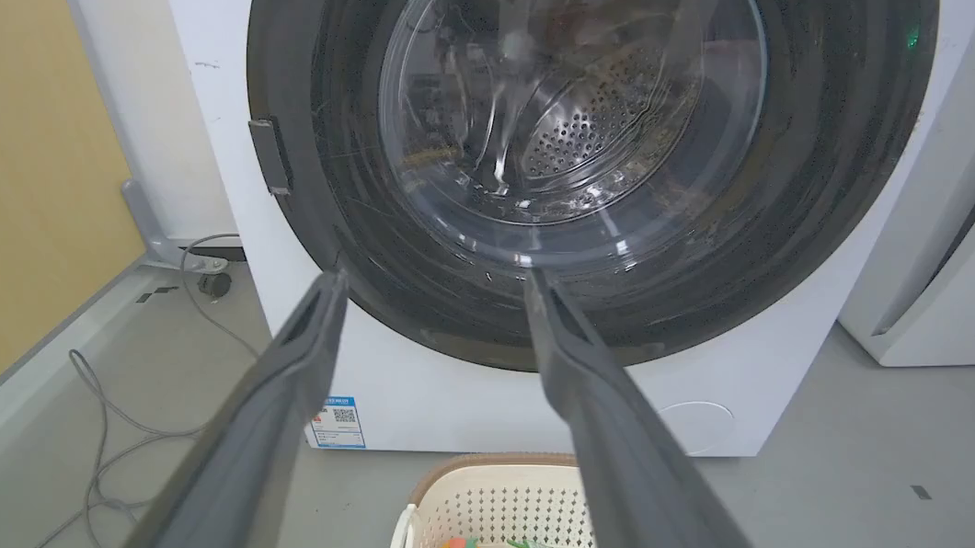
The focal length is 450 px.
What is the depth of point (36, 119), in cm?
74.6
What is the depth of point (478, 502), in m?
0.492
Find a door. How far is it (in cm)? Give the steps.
Position in the image: (826, 165)
Edge pixels: (257, 154), (900, 154)
Apparent span = 900 − 257 = 643 px
True span ≈ 48.4 cm
Distance from the camera = focal length × true span ÷ apparent span = 450 × 48.4 ÷ 643 = 33.9 cm
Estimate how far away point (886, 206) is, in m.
0.378
